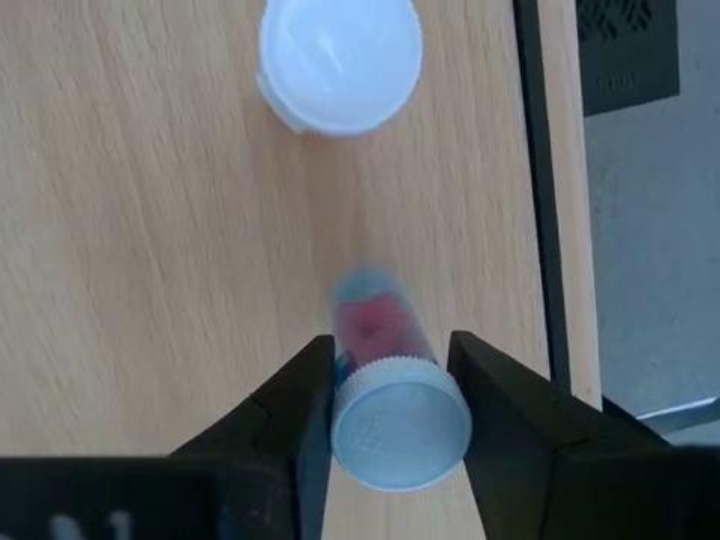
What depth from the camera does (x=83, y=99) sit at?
126 mm

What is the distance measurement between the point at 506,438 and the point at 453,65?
106 mm

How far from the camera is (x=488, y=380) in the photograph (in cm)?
8.3

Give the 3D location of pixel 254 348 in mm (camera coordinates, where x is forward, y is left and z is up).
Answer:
(149, 33, -24)

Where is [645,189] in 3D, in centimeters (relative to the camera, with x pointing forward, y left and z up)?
(114.4, -65.9, 18.6)

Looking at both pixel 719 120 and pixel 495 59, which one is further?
pixel 719 120

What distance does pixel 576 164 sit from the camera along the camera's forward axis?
17.8 centimetres

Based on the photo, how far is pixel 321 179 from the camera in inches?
5.55

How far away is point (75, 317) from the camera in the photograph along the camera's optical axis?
138mm

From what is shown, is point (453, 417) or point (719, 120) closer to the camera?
point (453, 417)

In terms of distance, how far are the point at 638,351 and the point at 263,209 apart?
1.34 metres

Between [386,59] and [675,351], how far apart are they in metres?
1.45

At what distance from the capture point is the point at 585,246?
19.2cm

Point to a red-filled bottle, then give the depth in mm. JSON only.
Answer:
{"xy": [389, 393], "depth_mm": 86}

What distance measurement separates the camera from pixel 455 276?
6.10 inches

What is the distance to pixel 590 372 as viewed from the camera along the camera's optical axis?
20.5 centimetres

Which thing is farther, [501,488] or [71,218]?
[71,218]

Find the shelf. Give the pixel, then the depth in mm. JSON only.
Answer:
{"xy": [80, 270], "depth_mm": 135}

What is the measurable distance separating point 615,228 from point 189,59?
120.8cm
